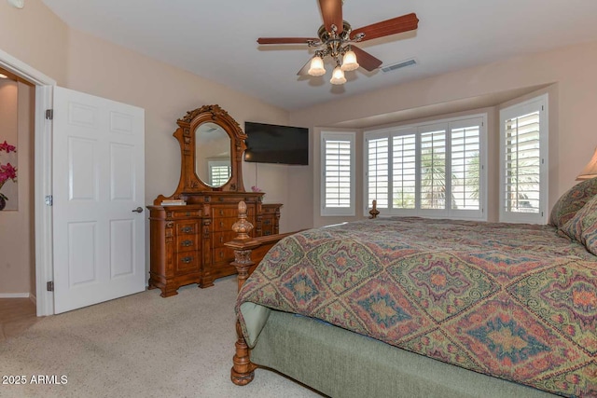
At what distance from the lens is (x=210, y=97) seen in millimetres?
4207

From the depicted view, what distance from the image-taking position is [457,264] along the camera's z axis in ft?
3.59

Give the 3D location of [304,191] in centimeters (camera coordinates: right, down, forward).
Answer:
(11, -14, 541)

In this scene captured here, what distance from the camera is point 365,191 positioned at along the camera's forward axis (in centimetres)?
508

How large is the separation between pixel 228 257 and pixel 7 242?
2314mm

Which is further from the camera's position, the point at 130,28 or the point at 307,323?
the point at 130,28

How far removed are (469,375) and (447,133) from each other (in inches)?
157

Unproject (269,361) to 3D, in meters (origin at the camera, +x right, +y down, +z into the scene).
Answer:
(-0.16, 0.90, 1.60)

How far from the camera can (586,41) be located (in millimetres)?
3029

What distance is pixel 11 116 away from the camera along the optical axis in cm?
318

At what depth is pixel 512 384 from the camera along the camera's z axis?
1.03m

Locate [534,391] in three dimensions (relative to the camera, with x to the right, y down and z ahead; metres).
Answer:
(0.81, 0.66, 0.99)

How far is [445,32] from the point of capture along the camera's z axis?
2902 mm

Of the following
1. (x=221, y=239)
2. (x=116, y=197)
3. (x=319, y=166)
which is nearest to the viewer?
(x=116, y=197)

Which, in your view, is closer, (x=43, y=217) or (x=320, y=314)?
(x=320, y=314)

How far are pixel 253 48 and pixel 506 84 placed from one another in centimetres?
304

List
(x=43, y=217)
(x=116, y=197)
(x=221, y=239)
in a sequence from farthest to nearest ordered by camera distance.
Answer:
(x=221, y=239), (x=116, y=197), (x=43, y=217)

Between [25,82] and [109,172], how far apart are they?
3.93ft

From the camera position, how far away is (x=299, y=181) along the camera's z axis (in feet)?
17.9

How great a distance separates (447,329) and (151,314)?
2.55 meters

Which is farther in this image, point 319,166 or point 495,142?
point 319,166

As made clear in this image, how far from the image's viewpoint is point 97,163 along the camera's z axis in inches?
115

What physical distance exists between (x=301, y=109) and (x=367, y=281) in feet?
15.3
